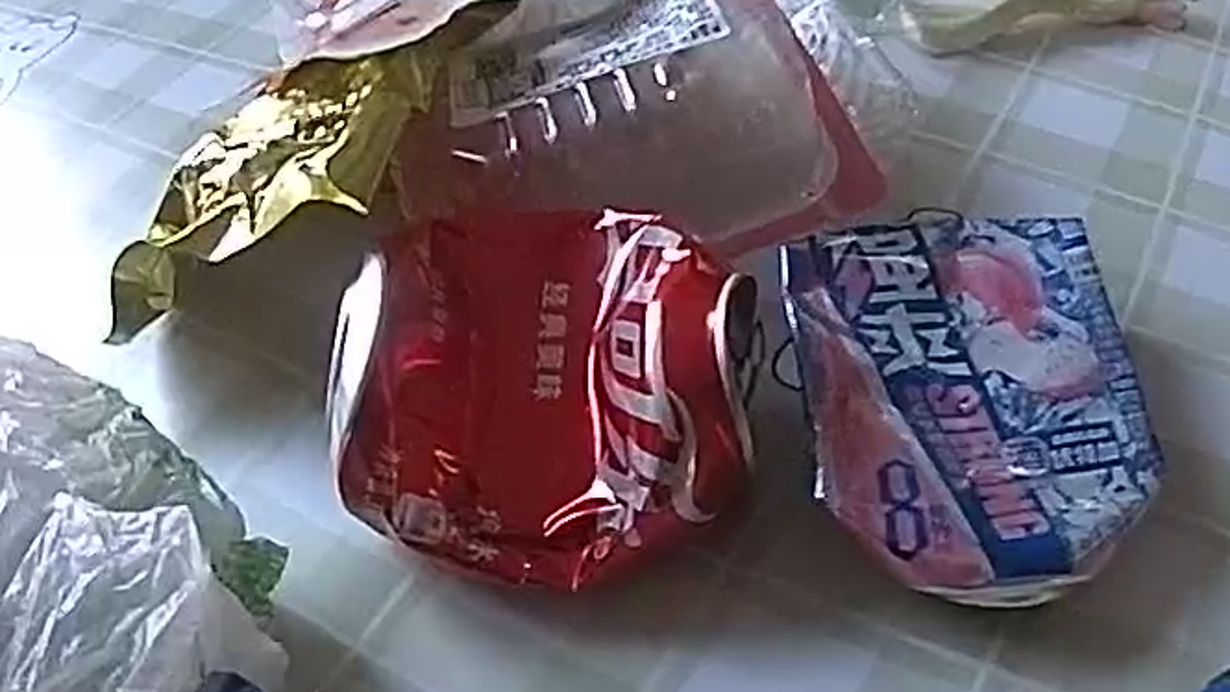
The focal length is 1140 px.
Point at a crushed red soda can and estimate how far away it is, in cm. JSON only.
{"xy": [539, 411], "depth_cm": 26.7}
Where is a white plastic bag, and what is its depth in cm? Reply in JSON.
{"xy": [128, 580], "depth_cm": 18.9}
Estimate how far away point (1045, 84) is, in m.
0.410
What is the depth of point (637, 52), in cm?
30.6
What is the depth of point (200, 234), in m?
0.284
